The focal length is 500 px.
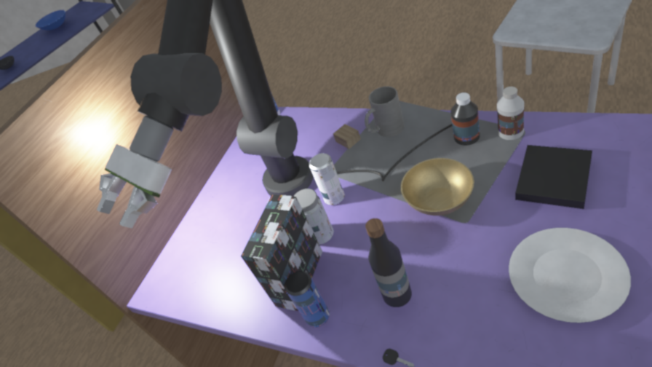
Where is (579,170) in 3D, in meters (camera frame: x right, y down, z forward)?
(0.539, -0.027, 1.052)

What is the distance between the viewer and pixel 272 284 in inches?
38.47

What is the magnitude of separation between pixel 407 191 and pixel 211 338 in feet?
2.546

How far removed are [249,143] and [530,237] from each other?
0.647 metres

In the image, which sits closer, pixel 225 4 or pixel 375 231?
pixel 375 231

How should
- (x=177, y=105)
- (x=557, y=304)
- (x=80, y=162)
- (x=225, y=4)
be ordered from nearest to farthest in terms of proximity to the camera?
(x=177, y=105), (x=557, y=304), (x=225, y=4), (x=80, y=162)

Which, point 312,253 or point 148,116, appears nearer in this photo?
point 148,116

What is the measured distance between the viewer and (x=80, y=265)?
3.457 ft

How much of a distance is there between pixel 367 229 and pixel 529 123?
616 mm

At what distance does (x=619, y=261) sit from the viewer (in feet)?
2.978

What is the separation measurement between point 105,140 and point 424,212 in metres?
0.713

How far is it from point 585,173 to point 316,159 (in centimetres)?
57.7

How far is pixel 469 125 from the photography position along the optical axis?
1.179 metres

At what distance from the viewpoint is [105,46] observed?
3.497ft

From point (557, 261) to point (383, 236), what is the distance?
366 millimetres

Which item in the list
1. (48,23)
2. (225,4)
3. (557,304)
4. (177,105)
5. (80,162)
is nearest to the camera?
(177,105)

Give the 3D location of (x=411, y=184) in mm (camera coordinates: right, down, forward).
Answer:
(199, 3, 1151)

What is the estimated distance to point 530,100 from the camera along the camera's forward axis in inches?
94.86

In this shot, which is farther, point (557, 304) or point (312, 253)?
point (312, 253)

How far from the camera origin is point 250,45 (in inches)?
40.89

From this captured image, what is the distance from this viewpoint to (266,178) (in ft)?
4.246

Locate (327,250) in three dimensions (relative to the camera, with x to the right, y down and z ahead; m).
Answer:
(0.002, 0.152, 1.127)

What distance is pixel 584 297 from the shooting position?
35.06 inches
